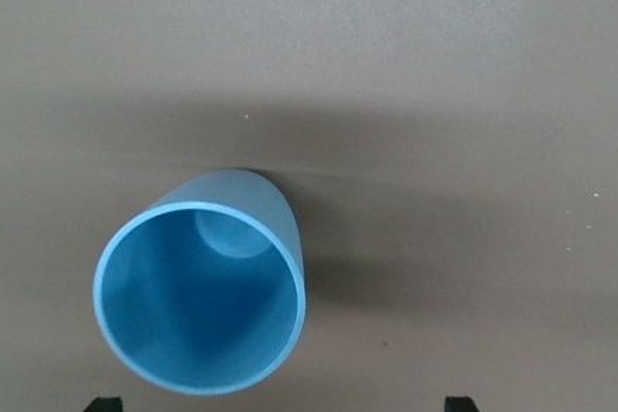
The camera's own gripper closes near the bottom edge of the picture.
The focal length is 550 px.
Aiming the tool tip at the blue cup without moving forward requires 56 millimetres left and 9 millimetres up.
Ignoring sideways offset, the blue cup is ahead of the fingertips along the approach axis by 131 millimetres.
